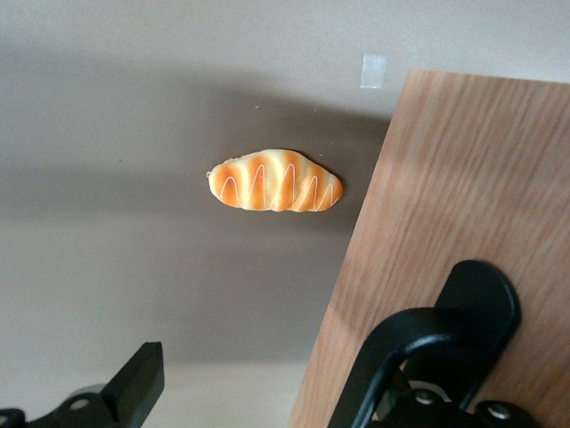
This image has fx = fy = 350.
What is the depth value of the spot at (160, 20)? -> ~0.281 m.
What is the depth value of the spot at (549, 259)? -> ~0.100 m.
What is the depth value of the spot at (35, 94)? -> ~0.285 m.
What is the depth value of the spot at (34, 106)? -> ~0.288 m.
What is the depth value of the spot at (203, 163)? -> ~0.338 m.
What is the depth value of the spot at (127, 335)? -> ~0.404 m.
